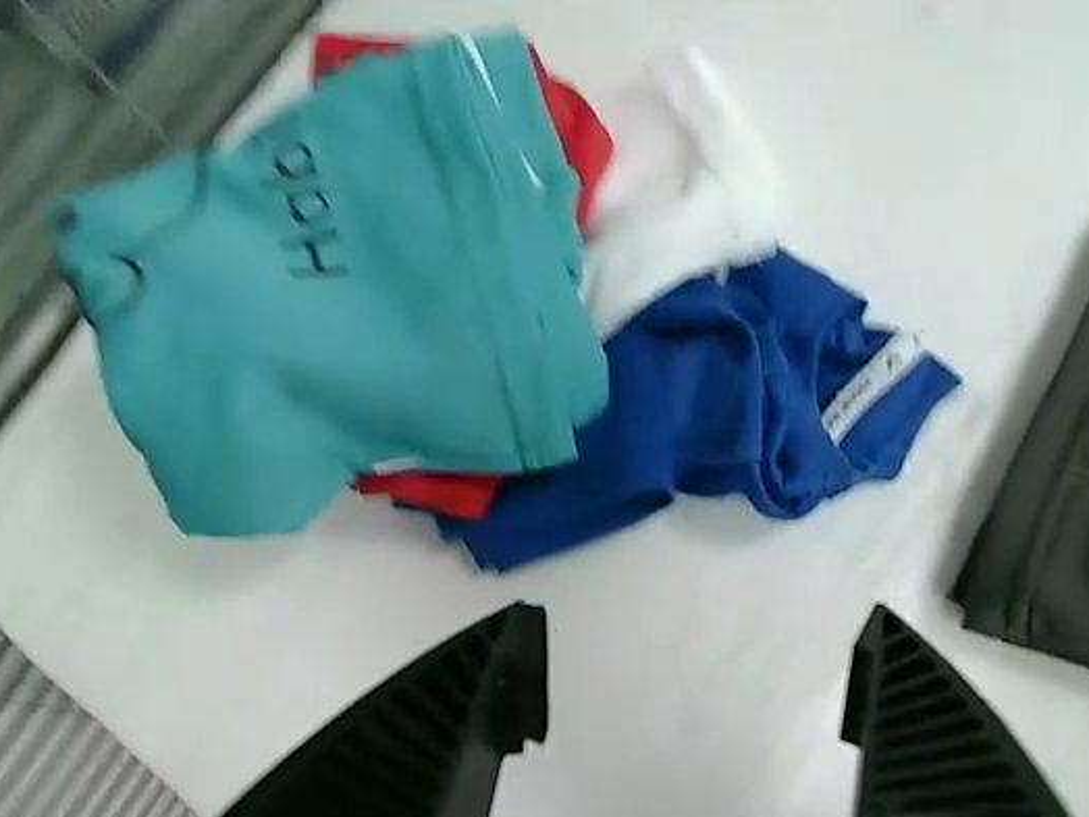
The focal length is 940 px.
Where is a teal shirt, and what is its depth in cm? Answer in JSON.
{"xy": [339, 271], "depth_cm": 30.6}
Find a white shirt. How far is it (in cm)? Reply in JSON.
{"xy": [686, 177], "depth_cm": 35.4}
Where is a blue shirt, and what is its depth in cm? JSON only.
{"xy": [713, 416], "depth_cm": 31.6}
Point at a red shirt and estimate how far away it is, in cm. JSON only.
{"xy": [570, 129], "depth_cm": 35.9}
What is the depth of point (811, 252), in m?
0.357
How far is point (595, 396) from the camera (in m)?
0.327
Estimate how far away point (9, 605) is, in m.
0.420
